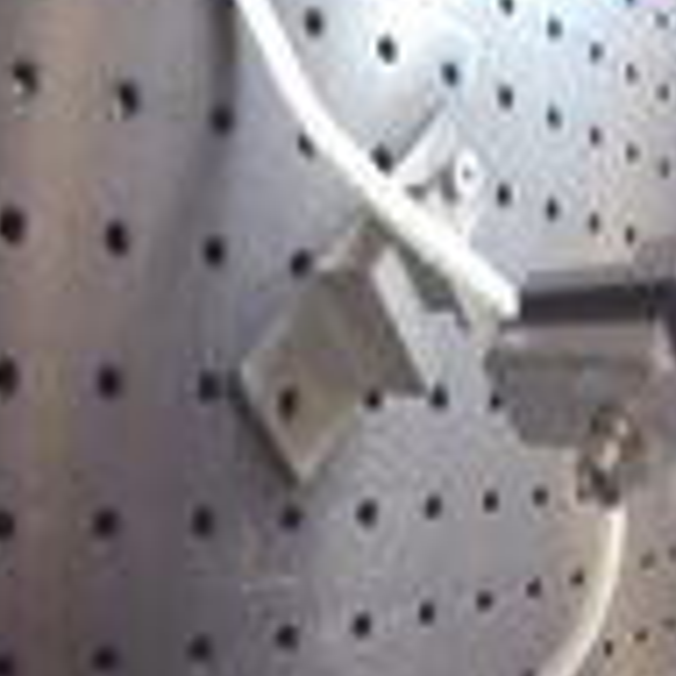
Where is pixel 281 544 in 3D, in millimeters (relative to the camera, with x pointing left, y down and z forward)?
(15, 40, 190)

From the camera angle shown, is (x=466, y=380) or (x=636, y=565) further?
(x=636, y=565)

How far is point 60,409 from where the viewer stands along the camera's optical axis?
0.518ft

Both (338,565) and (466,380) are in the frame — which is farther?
(466,380)

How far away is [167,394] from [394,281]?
5.7 cm

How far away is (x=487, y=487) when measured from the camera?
233 millimetres

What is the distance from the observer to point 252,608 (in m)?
0.19

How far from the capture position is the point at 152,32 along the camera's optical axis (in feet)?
0.55

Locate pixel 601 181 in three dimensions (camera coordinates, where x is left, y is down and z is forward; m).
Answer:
(-0.098, -0.044, 0.265)

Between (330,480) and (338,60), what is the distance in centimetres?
8.5

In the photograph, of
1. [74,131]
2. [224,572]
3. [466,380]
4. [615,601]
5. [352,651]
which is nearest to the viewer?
[74,131]

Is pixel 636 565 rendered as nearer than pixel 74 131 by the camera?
No

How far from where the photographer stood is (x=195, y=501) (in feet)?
0.58

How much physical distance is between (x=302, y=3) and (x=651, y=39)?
17.2cm

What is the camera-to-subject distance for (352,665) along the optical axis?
0.20m

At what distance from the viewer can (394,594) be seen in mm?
212

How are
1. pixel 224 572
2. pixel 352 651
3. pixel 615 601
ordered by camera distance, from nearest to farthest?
pixel 224 572
pixel 352 651
pixel 615 601

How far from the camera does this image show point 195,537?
177 mm

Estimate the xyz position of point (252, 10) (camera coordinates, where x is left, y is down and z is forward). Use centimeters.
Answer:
(2.0, -5.8, 16.9)

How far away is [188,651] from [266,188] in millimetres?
91

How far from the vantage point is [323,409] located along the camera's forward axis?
7.63 inches

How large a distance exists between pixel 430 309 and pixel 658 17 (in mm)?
177

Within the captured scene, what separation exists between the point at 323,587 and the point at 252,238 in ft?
0.24
